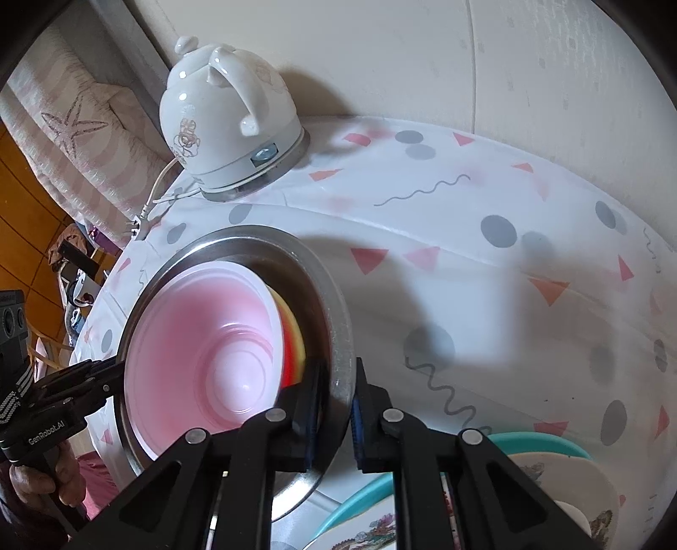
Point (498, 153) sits 0.197 metres from the camera.
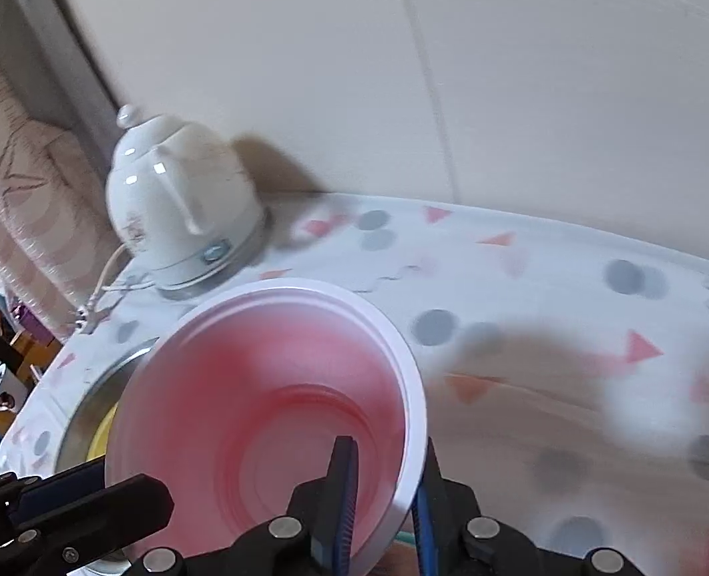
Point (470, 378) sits 0.230 metres from the camera.
